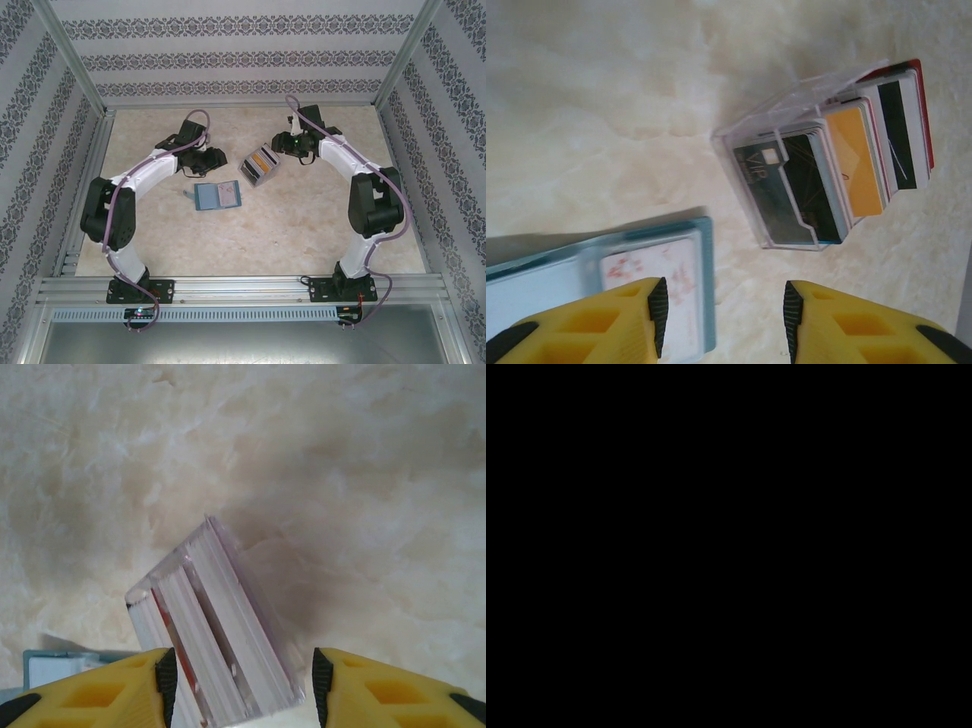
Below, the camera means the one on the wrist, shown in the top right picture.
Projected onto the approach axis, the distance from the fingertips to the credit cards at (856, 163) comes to 11.8cm.
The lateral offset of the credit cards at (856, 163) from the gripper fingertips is 8.8cm to the right.
